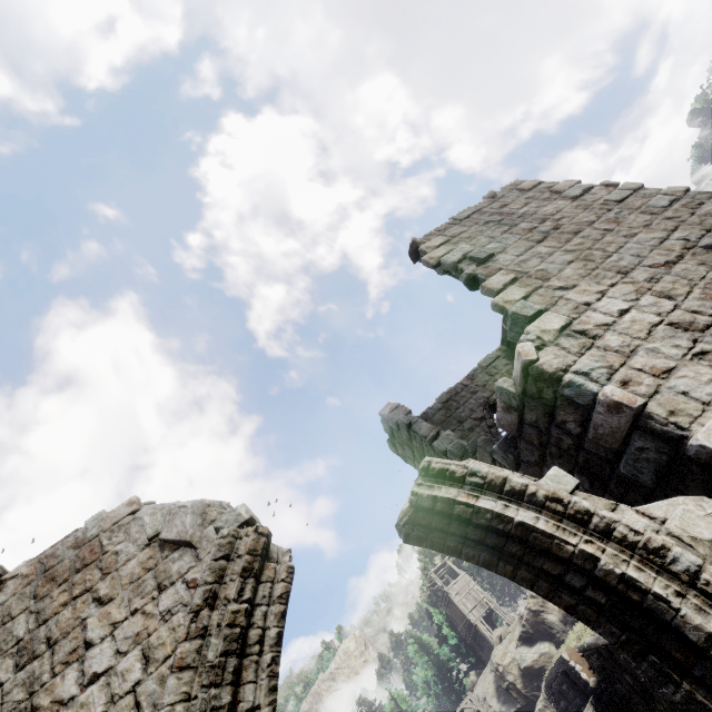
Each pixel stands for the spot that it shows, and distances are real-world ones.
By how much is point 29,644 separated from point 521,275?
7774mm

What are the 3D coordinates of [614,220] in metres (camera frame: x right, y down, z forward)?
(4.92, -2.57, 6.78)

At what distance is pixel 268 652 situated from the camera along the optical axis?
3.12 metres

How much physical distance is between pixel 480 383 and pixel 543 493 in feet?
29.5

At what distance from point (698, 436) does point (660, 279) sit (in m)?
2.89

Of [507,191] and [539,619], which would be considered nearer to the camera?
[507,191]

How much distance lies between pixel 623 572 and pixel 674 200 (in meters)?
7.41

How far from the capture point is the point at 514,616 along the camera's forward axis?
101 feet

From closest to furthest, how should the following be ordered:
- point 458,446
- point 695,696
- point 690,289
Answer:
point 695,696
point 690,289
point 458,446

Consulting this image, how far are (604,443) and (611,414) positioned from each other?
501 millimetres

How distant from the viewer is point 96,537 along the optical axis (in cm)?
415

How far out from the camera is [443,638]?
148ft

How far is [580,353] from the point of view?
4.53 m

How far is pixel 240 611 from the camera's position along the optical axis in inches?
124

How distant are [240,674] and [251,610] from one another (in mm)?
450

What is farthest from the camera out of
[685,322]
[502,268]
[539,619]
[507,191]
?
[539,619]

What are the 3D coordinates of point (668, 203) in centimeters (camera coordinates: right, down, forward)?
(590, -289, 673)

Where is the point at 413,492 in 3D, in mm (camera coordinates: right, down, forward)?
(569, 1353, 3533)

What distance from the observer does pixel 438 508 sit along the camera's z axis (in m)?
3.47

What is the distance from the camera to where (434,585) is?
40.8 m

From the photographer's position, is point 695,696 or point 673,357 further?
point 673,357

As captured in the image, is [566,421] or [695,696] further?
[566,421]

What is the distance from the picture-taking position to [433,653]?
49.8 metres
